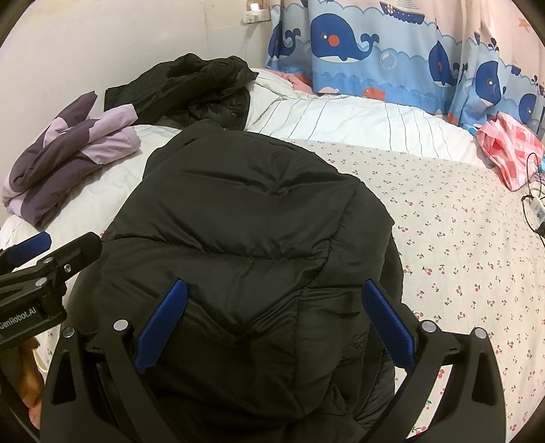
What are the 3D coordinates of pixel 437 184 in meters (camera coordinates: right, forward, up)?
(0.370, 0.374, 0.083)

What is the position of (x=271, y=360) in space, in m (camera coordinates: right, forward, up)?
(0.000, 0.089, -0.067)

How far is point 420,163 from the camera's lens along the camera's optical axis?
44.6cm

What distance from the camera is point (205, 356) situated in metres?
0.088

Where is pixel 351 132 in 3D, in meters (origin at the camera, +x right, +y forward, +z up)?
(0.230, 0.561, 0.261)

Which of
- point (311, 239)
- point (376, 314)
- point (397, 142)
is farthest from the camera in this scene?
point (397, 142)

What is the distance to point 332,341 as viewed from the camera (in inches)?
3.80

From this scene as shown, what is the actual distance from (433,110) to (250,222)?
1.064 metres

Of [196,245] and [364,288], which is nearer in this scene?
[364,288]

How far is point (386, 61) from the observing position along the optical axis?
2.011ft

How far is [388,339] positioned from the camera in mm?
71

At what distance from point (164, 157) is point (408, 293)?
34.3 centimetres

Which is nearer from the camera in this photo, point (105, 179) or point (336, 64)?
point (105, 179)

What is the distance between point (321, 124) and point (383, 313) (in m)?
0.621

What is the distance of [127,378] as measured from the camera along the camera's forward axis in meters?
0.038

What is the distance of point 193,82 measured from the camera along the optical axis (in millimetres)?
465

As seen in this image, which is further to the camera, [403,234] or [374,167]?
[374,167]

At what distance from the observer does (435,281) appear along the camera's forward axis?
0.734ft

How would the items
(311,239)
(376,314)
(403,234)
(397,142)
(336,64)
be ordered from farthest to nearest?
(336,64)
(397,142)
(403,234)
(311,239)
(376,314)

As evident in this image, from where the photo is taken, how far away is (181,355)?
0.086 m

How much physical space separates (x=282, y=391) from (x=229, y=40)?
4.194ft

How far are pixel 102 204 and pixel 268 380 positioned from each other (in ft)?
1.296

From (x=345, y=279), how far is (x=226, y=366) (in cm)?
7.7
